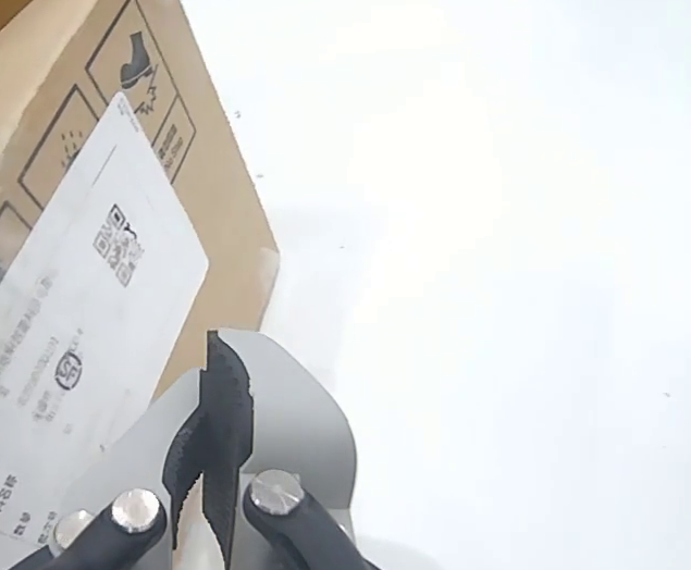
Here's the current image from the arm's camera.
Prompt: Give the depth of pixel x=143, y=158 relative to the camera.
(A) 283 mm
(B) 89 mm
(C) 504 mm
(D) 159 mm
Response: (D)

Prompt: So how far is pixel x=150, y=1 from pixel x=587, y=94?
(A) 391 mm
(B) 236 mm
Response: (B)

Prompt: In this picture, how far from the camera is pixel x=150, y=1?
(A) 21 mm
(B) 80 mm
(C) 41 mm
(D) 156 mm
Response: (D)

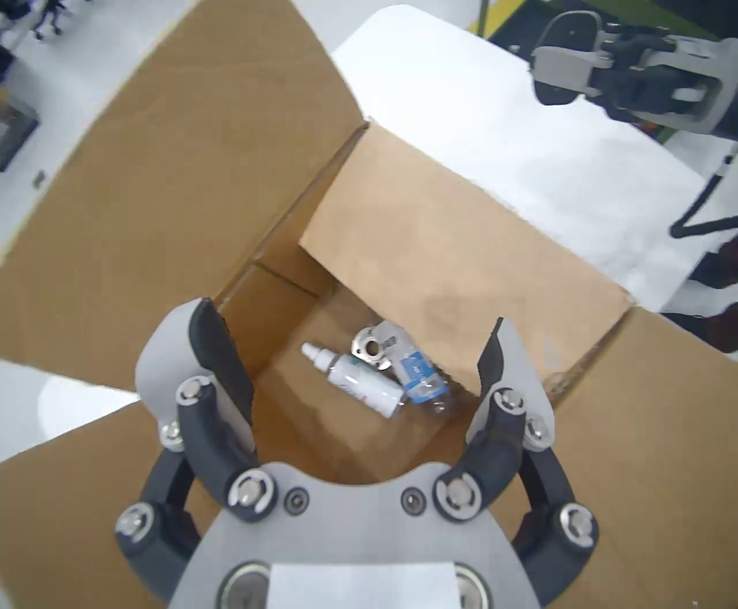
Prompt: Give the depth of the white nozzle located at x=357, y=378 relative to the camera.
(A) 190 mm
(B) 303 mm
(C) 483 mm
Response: (B)

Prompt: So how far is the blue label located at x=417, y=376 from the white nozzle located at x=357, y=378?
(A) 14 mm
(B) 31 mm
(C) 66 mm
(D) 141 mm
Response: (C)

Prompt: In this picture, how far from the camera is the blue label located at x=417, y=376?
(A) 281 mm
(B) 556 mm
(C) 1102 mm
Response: (A)

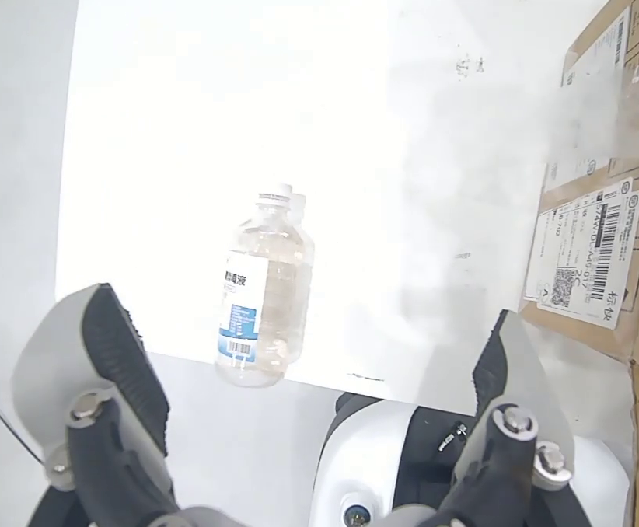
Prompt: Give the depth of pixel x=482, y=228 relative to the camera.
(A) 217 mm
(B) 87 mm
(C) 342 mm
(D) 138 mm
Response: (C)

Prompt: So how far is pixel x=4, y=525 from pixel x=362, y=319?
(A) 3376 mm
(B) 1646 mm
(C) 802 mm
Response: (B)

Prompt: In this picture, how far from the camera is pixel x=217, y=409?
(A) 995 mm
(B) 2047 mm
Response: (A)

